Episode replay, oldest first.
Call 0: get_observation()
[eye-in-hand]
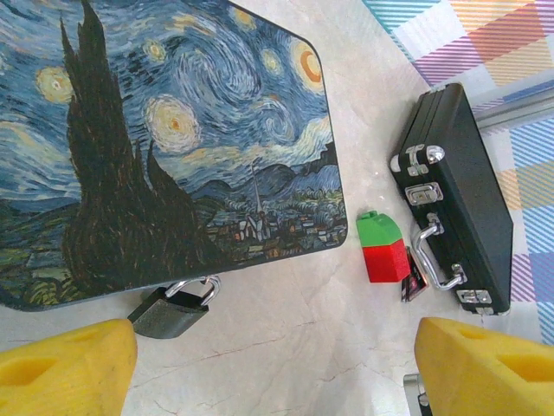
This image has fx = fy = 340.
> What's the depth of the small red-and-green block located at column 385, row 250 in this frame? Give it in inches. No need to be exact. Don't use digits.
thirteen inches
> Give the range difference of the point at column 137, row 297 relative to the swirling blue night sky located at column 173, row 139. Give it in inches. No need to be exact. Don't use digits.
two inches
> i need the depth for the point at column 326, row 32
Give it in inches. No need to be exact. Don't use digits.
fifteen inches
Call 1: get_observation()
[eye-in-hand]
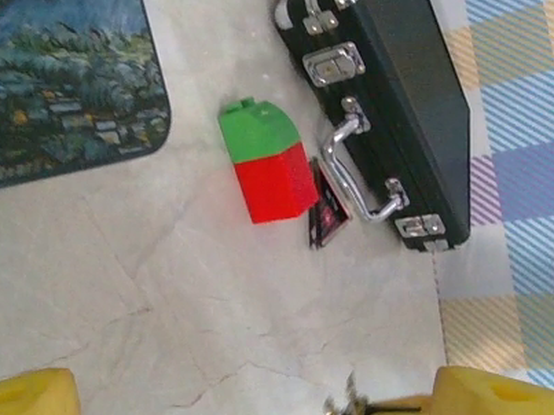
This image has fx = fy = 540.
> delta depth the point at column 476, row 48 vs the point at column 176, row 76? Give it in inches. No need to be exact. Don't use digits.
seventeen inches
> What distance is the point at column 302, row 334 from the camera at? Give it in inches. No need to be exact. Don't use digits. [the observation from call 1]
fourteen inches
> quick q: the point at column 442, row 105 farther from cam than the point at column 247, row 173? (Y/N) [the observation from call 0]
Y
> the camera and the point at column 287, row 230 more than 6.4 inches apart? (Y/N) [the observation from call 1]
Y
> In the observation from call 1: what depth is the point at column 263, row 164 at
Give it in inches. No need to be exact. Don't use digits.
twelve inches
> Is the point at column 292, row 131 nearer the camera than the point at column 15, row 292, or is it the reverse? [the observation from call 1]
the point at column 15, row 292
